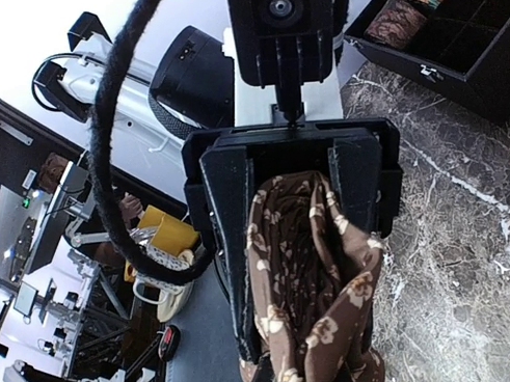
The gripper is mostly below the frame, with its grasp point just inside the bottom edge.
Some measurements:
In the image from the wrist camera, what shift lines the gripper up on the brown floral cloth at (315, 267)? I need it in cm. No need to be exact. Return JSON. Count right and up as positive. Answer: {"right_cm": 0, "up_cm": 2}
